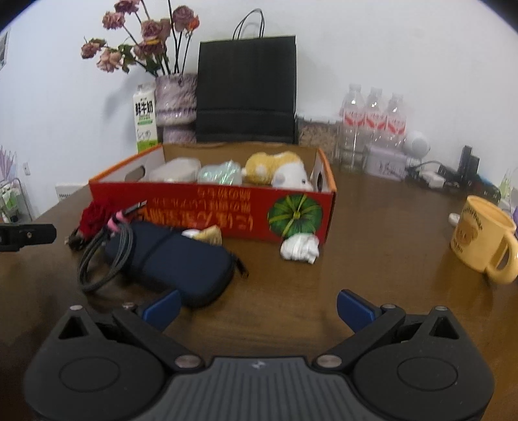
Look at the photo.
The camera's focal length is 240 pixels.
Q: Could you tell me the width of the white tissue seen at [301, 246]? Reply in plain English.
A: The white tissue seen at [301, 246] measures 4.0 cm across.
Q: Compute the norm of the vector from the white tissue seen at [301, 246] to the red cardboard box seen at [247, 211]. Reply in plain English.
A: In the real scene, the white tissue seen at [301, 246] and the red cardboard box seen at [247, 211] are separated by 7.0 cm, point to point.
